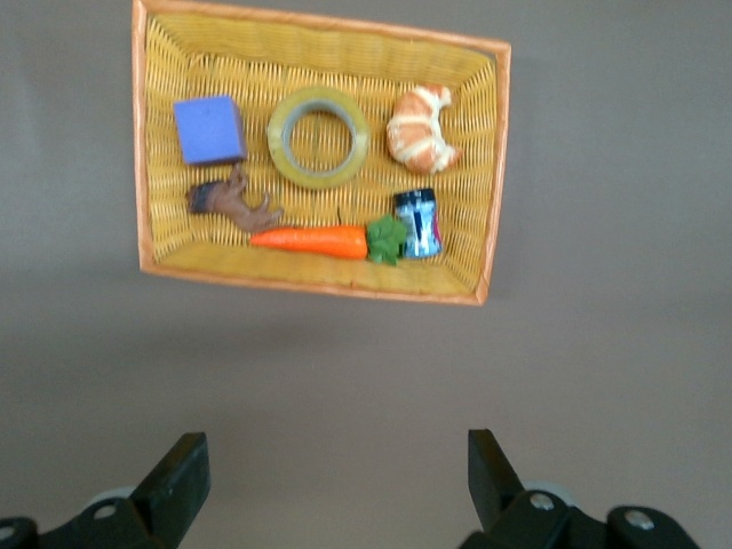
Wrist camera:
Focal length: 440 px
### How far back from the lens is the spot at (590, 117) in centimetres? Return JSON.
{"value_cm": 54.3}

### How far from the spot at (398, 287) is the spot at (148, 223) in centimetres? Return JSON.
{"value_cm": 28.7}

### i need the depth for the spot at (278, 173)
Measure in centimetres. Return JSON.
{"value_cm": 53.8}

### Range to the spot at (667, 262) in centimetres? Return JSON.
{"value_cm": 57.5}

### Please tell me the depth of the spot at (398, 287) as seen from the camera. Measure in centimetres. Return JSON.
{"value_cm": 52.3}

### Is the spot at (371, 392) out past 29 centimetres from the camera? Return JSON.
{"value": true}

### How far off is the spot at (263, 246) from whoever took this picture in centimetres? Return JSON.
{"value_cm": 53.4}

